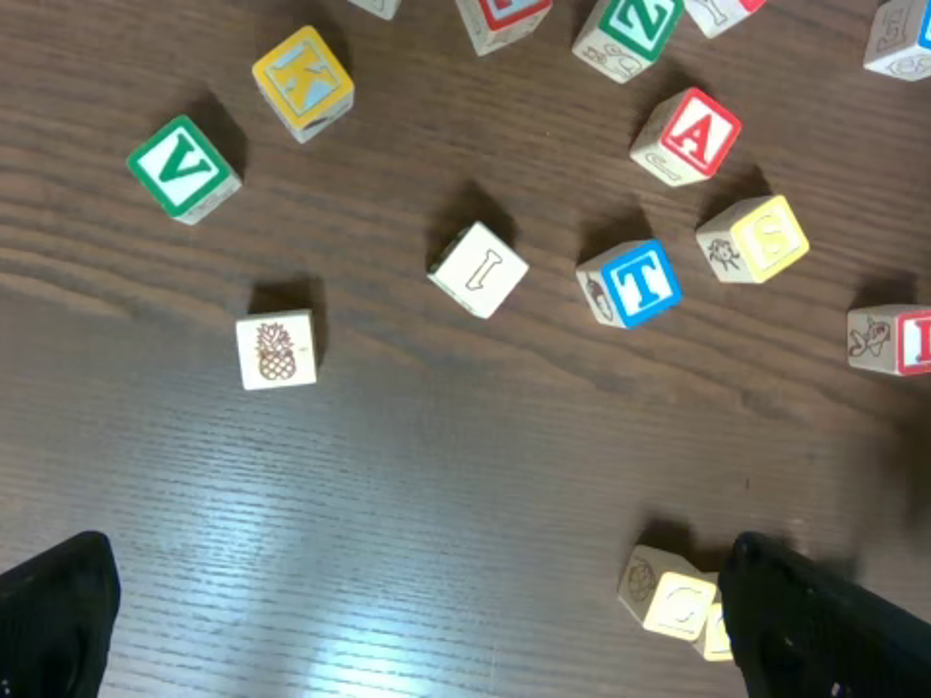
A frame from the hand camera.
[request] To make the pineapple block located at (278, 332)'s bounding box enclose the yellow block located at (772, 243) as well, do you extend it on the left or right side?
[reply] right
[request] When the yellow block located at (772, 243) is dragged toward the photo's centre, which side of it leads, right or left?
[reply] left
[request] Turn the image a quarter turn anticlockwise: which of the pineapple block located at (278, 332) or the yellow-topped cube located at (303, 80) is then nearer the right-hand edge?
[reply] the pineapple block
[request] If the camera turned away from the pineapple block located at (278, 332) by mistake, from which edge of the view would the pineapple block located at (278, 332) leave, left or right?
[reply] left
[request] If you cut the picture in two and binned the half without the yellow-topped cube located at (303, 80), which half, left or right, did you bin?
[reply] right
